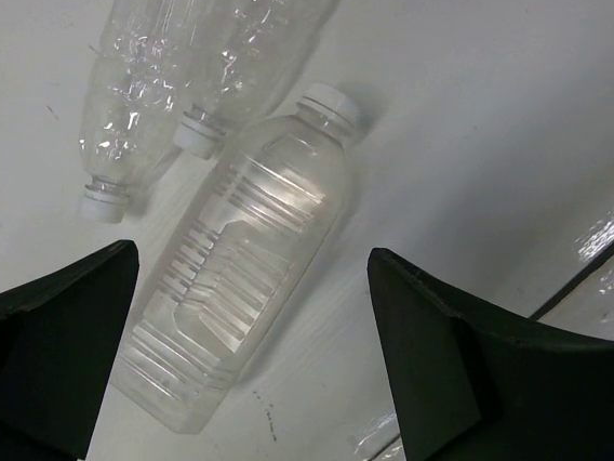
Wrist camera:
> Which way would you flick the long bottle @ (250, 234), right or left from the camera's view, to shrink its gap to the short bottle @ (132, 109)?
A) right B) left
B
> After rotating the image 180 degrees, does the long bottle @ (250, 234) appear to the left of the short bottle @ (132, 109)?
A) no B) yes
B
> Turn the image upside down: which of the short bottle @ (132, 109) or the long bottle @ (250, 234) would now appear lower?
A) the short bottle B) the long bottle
A
